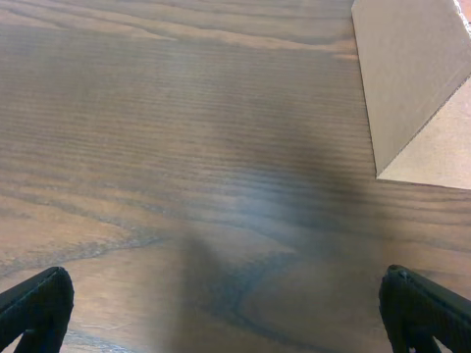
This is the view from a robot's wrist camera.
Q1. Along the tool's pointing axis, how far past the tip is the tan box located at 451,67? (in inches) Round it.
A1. Estimated 3 inches.

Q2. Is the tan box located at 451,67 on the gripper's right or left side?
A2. Right.

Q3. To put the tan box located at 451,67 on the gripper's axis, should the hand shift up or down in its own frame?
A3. Move up.

